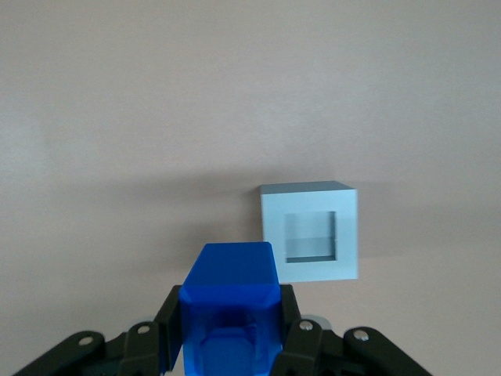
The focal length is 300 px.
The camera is 0.36 meters above the table.
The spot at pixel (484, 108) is 0.00 meters above the table.
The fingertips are 0.22 meters off the table.
